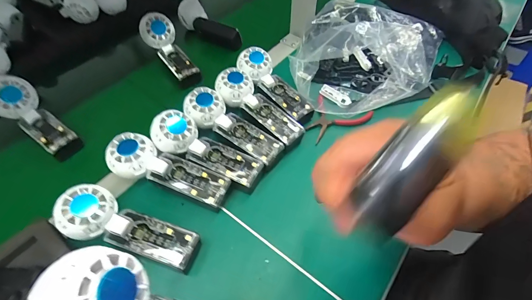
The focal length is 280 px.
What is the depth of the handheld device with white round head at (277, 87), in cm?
48.7
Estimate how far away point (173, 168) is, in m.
0.36
